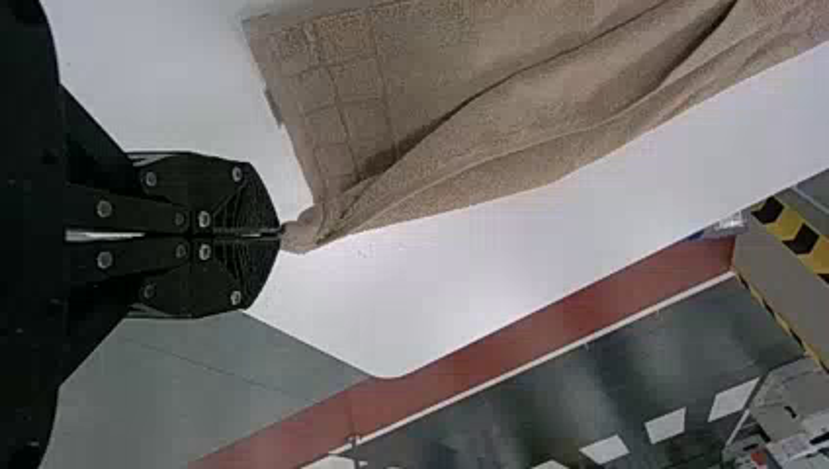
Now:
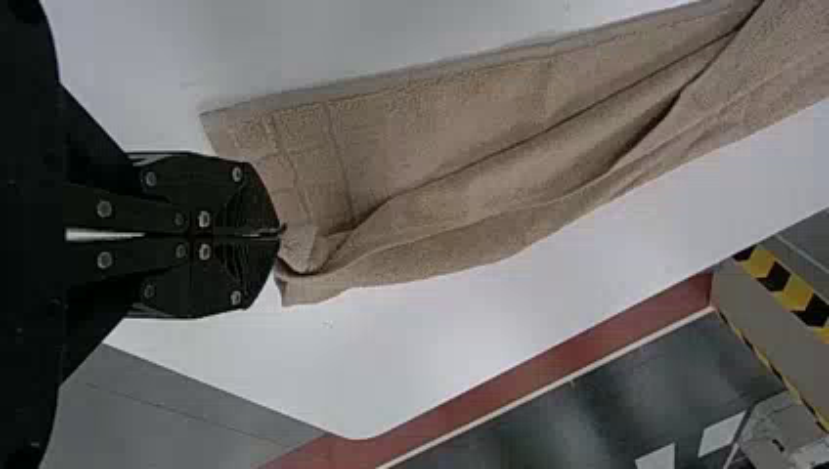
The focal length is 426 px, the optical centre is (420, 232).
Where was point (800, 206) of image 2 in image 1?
out of view
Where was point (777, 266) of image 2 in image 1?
[805, 228]
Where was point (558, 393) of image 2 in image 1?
[572, 355]
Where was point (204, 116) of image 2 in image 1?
[245, 22]
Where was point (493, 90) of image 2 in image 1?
out of view
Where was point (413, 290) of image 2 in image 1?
[446, 221]
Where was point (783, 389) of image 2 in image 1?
[798, 358]
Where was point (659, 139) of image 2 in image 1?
[713, 52]
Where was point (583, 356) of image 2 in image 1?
[599, 319]
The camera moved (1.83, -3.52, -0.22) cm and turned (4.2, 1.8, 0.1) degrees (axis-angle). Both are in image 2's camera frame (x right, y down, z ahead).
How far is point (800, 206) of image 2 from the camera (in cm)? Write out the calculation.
Match in image 1: out of view, so can't triangulate
Depth by eye ~ 49.5 cm
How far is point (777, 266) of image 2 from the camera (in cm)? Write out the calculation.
Match in image 1: (805, 228)
Lens distortion: small
Without the rotation = (805, 228) rotated by (-4.2, -1.8, -0.1) degrees = (782, 258)
Disparity in y = 258 - 266 = -8 px, too small to triangulate
Depth by eye ~ 188.5 cm
